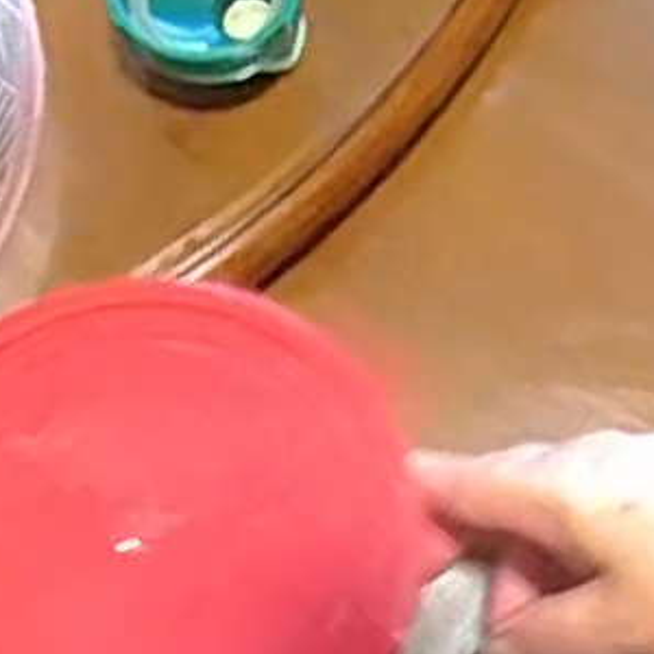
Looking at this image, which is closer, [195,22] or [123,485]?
[123,485]

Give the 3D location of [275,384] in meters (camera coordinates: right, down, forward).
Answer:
(-0.014, 0.016, 0.415)

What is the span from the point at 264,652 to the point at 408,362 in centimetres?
14.3

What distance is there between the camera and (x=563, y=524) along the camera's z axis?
0.388 m

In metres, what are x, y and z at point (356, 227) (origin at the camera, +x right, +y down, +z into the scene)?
(0.011, -0.036, 0.525)

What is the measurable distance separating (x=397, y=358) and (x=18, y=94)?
154mm

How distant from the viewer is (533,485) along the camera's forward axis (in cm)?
39.4

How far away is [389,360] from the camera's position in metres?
0.511

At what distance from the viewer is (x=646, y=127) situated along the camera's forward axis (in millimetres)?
538

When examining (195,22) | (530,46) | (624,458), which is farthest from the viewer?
(530,46)

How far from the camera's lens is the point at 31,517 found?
1.335 ft

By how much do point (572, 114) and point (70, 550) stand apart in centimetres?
25.2

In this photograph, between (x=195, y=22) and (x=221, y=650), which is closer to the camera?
(x=221, y=650)

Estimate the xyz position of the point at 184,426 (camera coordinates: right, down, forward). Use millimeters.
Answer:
(-40, 28, 413)

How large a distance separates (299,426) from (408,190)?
0.466 feet

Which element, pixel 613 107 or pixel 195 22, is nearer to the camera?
pixel 195 22

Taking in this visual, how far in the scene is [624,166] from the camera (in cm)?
53.2

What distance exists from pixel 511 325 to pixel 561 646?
14.3 cm

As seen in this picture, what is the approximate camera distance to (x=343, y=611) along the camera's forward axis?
403 millimetres

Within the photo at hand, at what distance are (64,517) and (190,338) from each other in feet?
0.201

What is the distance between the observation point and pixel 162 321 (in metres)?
0.423

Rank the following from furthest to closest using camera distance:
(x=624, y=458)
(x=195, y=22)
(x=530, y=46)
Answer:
(x=530, y=46) → (x=195, y=22) → (x=624, y=458)

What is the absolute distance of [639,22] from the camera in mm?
552
